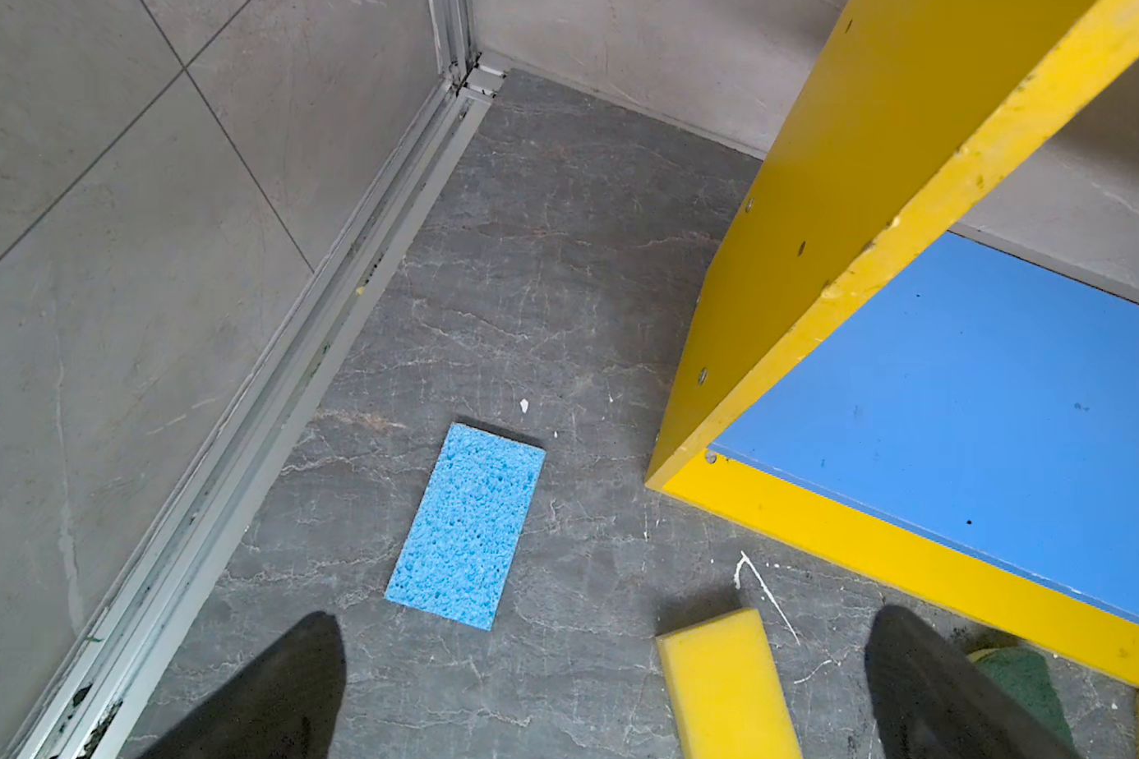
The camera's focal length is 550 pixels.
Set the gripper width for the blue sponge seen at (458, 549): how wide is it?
7.4 cm.
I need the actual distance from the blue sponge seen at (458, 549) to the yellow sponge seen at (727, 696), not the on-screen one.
20.1 cm.
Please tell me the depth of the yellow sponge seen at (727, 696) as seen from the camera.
35.8 cm.
